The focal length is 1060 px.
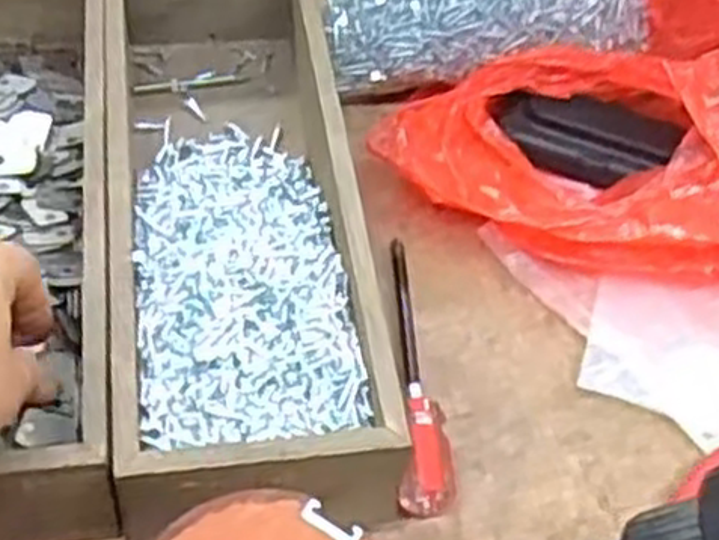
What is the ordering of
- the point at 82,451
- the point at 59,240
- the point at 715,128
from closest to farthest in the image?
1. the point at 82,451
2. the point at 59,240
3. the point at 715,128

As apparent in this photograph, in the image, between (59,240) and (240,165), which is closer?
(59,240)

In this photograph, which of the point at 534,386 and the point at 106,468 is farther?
the point at 534,386

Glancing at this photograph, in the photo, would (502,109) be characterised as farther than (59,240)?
Yes

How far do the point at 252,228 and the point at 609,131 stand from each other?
20.3 cm

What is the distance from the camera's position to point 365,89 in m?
0.54

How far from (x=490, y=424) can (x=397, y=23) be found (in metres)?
0.20

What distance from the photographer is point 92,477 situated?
0.35 meters

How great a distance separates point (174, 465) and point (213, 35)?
0.893 ft

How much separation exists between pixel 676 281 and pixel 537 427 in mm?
99

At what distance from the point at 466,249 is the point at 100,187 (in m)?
0.18

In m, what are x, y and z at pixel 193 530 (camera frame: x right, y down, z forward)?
(-0.048, 0.076, 0.310)

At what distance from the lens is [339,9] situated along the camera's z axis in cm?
53.1

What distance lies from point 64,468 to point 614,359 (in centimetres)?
24.5

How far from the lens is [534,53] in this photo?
1.698ft

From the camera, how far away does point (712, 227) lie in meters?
0.47

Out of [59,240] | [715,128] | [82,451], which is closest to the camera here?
[82,451]

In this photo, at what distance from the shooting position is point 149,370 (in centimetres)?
38.3

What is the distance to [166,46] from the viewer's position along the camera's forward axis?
543 mm

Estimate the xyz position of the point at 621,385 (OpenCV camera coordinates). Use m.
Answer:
(0.113, 0.050, 0.464)

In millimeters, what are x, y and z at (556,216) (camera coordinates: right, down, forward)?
(89, -24, 484)

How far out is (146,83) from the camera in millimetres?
527

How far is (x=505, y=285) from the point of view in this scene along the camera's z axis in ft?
1.63
